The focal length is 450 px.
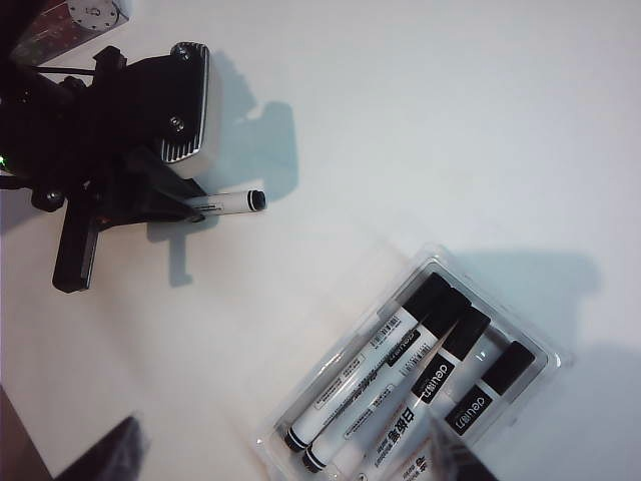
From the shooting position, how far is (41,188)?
0.844 ft

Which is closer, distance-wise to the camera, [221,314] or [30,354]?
[221,314]

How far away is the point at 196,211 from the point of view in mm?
342

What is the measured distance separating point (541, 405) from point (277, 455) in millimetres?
168

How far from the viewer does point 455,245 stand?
0.31 meters

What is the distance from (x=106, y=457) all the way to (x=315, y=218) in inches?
10.31

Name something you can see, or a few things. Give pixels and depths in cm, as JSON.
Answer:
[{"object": "box", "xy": [547, 351], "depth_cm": 27.8}]

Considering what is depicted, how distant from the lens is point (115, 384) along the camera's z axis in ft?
1.12

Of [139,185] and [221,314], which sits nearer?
[139,185]

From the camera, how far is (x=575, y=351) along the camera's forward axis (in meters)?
0.28

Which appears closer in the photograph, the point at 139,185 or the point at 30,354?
the point at 139,185

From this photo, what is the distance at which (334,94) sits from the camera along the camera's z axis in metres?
0.35

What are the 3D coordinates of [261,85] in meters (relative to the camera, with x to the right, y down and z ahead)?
(-0.052, -0.125, 0.371)

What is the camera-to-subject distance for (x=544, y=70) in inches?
12.56

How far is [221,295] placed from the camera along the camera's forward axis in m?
0.34

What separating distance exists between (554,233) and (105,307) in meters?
0.33

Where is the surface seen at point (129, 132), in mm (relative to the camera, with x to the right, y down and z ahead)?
(-102, -55, 237)

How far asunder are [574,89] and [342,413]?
26.5 centimetres
